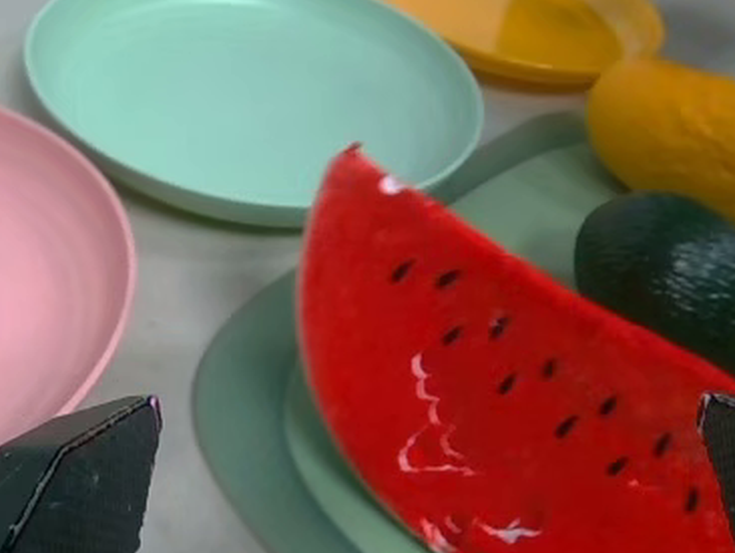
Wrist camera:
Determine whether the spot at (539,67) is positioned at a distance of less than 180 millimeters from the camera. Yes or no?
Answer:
No.
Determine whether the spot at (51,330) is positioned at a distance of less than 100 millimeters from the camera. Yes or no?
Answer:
No.
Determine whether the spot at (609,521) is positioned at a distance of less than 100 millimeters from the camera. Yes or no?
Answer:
No.
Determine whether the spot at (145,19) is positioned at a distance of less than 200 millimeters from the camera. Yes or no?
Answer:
No.
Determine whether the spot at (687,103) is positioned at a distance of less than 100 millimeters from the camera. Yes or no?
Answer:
No.
